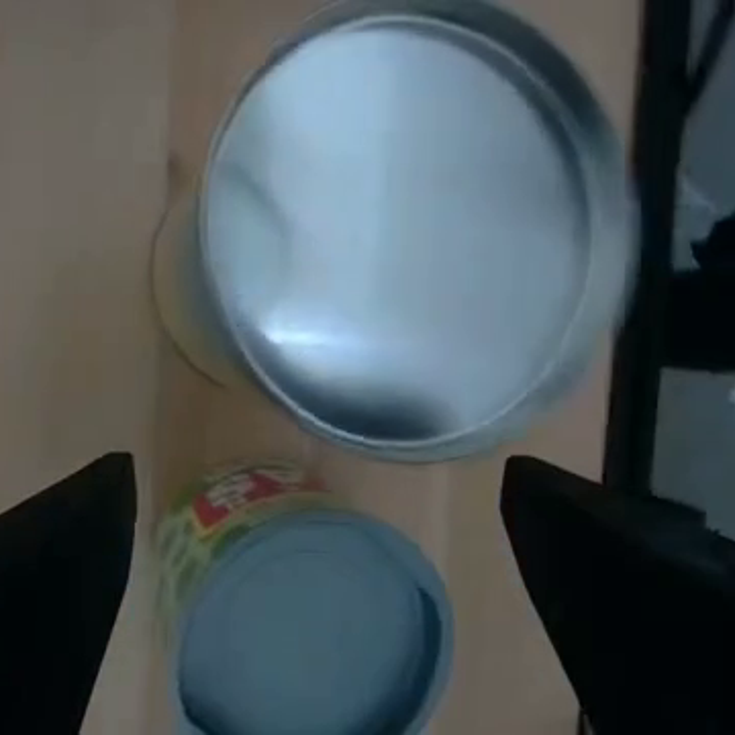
The displacement from the fingertips to the can at 303,603 in the end-effector frame is 0.3 cm left, 3.5 cm down and 1.5 cm forward.
